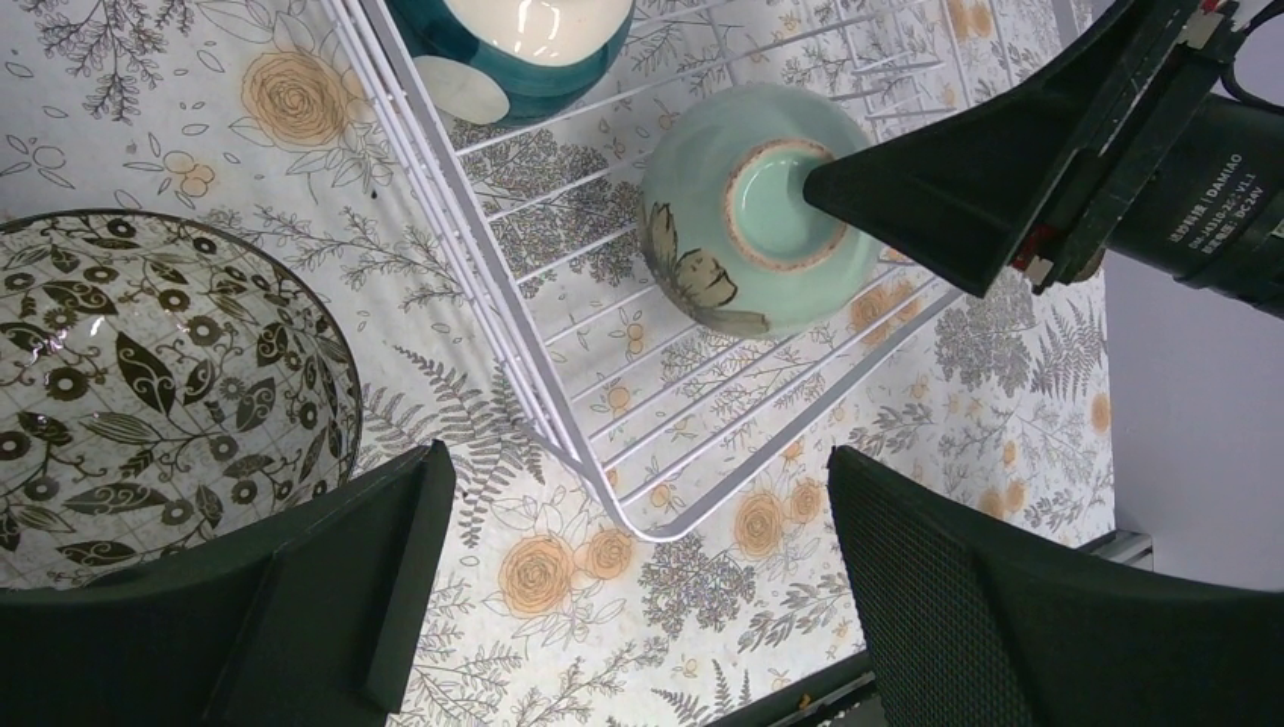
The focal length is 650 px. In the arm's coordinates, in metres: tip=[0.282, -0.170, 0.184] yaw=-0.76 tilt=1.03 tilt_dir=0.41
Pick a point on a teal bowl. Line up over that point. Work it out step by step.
Teal bowl: pixel (760, 264)
Spot straight below the gripper: (429, 423)
Error right in the image ≈ 0.101 m
Error up in the image ≈ 0.065 m
Image right, in the arm's axes = (cos(yaw), sin(yaw)) = (cos(-0.76), sin(-0.76)) = (0.725, -0.689)
Image up, in the arm's axes = (-sin(yaw), cos(yaw)) = (0.689, 0.725)
Move = error right * image right + error up * image up = 0.101 * (0.725, -0.689) + 0.065 * (0.689, 0.725) = (0.118, -0.022) m
Goal = tip + move = (0.282, -0.170) + (0.118, -0.022) = (0.400, -0.192) m
Length of the move = sqrt(0.118^2 + (-0.022)^2) = 0.120 m
Already lined up (within 0.02 m)? 0.120 >= 0.02, so no
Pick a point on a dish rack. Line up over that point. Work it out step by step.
Dish rack: pixel (898, 112)
Spot straight below the gripper: (429, 423)
Error right in the image ≈ 0.335 m
Error up in the image ≈ 0.221 m
Image right, in the arm's axes = (cos(yaw), sin(yaw)) = (cos(-0.76), sin(-0.76)) = (0.725, -0.689)
Image up, in the arm's axes = (-sin(yaw), cos(yaw)) = (0.689, 0.725)
Move = error right * image right + error up * image up = 0.335 * (0.725, -0.689) + 0.221 * (0.689, 0.725) = (0.395, -0.071) m
Goal = tip + move = (0.282, -0.170) + (0.395, -0.071) = (0.677, -0.241) m
Length of the move = sqrt(0.395^2 + (-0.071)^2) = 0.401 m
Already lined up (within 0.02 m)? 0.401 >= 0.02, so no
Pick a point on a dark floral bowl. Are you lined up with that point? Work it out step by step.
Dark floral bowl: pixel (180, 400)
Spot straight below the gripper: (429, 423)
Error right in the image ≈ -0.092 m
Error up in the image ≈ 0.011 m
Image right, in the arm's axes = (cos(yaw), sin(yaw)) = (cos(-0.76), sin(-0.76)) = (0.725, -0.689)
Image up, in the arm's axes = (-sin(yaw), cos(yaw)) = (0.689, 0.725)
Move = error right * image right + error up * image up = -0.092 * (0.725, -0.689) + 0.011 * (0.689, 0.725) = (-0.059, 0.071) m
Goal = tip + move = (0.282, -0.170) + (-0.059, 0.071) = (0.223, -0.099) m
Length of the move = sqrt((-0.059)^2 + 0.071^2) = 0.092 m
Lined up (within 0.02 m)? 0.092 >= 0.02, so no
